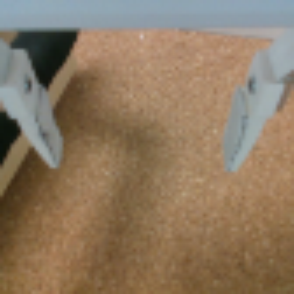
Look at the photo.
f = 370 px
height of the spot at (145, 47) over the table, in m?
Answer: around 0.000 m
